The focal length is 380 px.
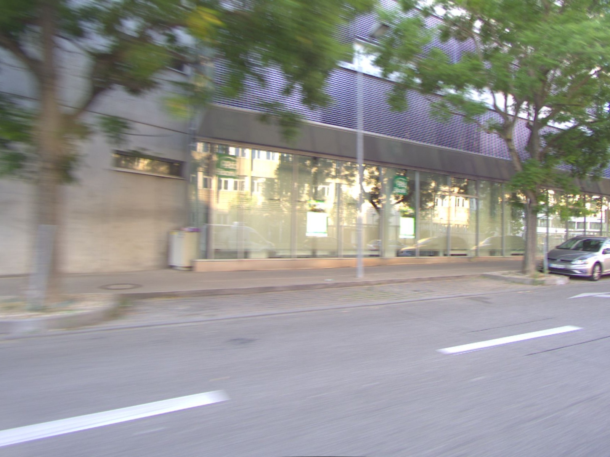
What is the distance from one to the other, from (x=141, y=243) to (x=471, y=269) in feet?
35.1

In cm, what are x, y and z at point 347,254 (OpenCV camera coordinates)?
(175, 103, 1531)

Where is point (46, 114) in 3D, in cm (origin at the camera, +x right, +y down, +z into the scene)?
(-406, -173, 617)

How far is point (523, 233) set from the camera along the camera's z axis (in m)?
12.2

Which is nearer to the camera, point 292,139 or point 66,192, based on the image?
point 292,139

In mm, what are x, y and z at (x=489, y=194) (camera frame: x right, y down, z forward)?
(9143, -1596, 18056)

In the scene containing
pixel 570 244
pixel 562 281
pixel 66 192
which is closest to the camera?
pixel 66 192

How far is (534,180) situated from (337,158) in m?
6.56

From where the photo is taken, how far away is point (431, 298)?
27.4 ft

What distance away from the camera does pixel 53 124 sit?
6.26 metres

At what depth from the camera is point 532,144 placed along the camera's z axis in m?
12.1

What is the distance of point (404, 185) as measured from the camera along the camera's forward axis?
48.9ft

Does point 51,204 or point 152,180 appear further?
point 152,180

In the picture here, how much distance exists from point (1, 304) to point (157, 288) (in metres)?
2.66

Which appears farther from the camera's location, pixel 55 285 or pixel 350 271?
pixel 350 271

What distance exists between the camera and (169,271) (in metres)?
10.6

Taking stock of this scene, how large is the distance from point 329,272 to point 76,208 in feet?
23.1

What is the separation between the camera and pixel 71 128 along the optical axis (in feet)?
20.8

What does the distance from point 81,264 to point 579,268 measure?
15355mm

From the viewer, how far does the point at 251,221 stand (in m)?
12.3

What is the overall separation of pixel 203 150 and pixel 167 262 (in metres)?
3.46

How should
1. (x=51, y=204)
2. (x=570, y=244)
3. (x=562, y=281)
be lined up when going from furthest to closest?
(x=570, y=244) > (x=562, y=281) > (x=51, y=204)

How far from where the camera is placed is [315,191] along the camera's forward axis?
48.5ft
